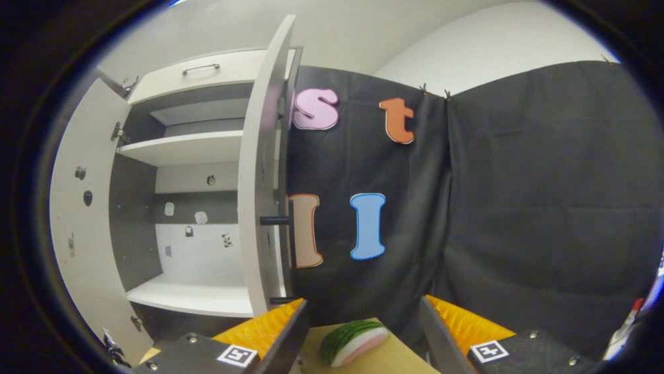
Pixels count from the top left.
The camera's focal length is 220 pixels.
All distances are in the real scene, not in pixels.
What is the distance between pixel (452, 132) and pixel (467, 349), measured point to point? Tell me briefly. Answer: Between pixel (452, 132) and pixel (467, 349), the distance is 114.7 centimetres.
What distance is pixel (414, 289) from the camera at? Tell me briefly. Answer: The picture puts pixel (414, 289) at a depth of 88.7 centimetres.
Which is the more faraway one, pixel (243, 80) or pixel (452, 132)? Tell me briefly. Answer: For pixel (243, 80) versus pixel (452, 132), the deeper object is pixel (452, 132).
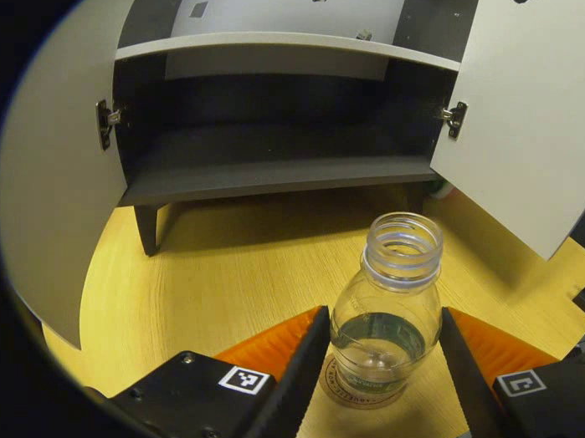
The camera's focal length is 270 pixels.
What is the distance between pixel (368, 175) and pixel (326, 102), measured point to point? Tell me briefly. Answer: Between pixel (368, 175) and pixel (326, 102), the distance is 26.0 centimetres.
What distance is pixel (236, 222) from the camera at? Tell me briefly. Answer: The picture puts pixel (236, 222) at a depth of 42.9 centimetres.
Which is the more faraway one, pixel (422, 343) or pixel (326, 102)? Tell me briefly. Answer: For pixel (422, 343) versus pixel (326, 102), the deeper object is pixel (326, 102).
